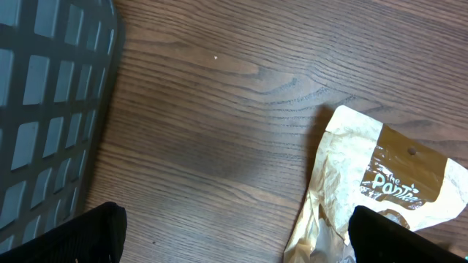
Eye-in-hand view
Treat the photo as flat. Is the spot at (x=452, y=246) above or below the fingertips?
below
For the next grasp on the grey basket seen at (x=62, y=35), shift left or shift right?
left
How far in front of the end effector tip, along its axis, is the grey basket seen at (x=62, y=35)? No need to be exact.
7 cm
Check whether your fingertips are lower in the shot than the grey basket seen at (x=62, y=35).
yes
